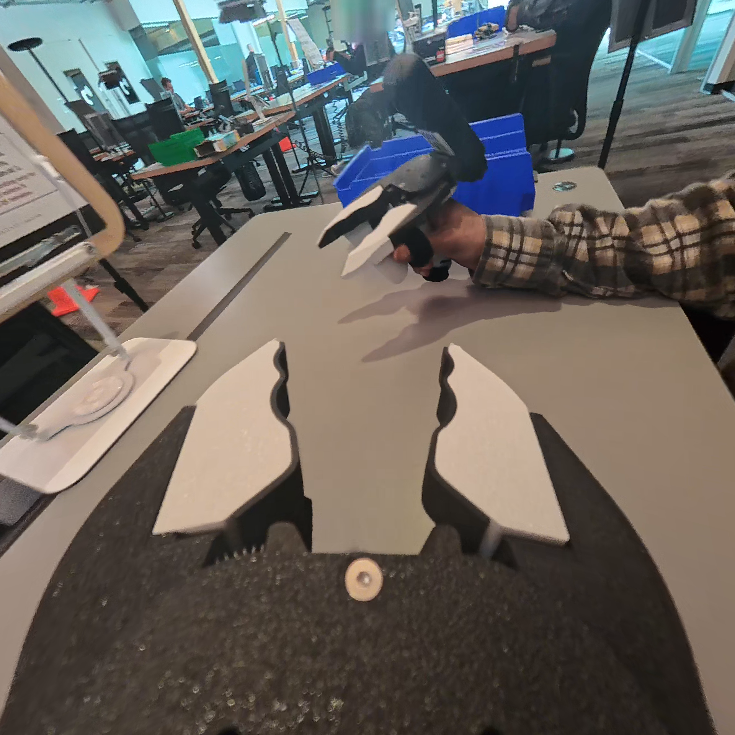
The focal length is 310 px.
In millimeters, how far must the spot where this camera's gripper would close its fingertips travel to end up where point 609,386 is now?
239

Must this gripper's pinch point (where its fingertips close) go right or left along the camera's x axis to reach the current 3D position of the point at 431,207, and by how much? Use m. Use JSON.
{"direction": "right", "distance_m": 0.058}

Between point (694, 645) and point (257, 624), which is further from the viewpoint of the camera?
point (694, 645)

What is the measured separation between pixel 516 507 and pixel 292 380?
1.021 ft

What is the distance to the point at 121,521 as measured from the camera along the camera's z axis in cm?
6.0

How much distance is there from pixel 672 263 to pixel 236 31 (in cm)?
751.0

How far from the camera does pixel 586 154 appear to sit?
2418 mm

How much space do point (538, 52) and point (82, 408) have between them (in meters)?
1.880

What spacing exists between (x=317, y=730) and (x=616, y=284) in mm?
403

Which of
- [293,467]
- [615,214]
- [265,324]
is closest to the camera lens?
[293,467]

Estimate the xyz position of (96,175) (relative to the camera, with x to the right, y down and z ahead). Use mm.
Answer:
(-2828, -2005, 3220)

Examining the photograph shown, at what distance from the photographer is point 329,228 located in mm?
338

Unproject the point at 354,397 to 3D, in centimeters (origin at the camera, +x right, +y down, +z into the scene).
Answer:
(-1.3, 3.0, 31.6)

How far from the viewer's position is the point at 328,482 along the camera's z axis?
0.853 ft

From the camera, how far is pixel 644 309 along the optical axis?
30.8 centimetres

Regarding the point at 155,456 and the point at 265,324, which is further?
the point at 265,324

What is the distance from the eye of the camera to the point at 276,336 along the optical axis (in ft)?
1.373

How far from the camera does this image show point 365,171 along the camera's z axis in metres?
0.594

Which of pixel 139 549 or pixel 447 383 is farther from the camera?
pixel 447 383

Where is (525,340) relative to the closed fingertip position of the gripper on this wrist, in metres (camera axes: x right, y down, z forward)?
(0.163, -0.018, 0.173)

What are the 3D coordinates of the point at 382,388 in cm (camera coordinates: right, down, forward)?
(1.5, 2.2, 31.5)

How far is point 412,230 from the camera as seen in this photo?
0.940 feet

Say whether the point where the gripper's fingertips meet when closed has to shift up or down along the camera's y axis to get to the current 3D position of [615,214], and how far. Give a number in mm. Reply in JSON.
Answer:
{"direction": "up", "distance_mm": 143}

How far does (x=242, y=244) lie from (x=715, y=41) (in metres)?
5.669

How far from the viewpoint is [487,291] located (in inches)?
15.08

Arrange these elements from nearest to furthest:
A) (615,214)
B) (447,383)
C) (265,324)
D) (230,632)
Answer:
(230,632), (447,383), (615,214), (265,324)

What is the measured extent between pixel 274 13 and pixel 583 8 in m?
5.934
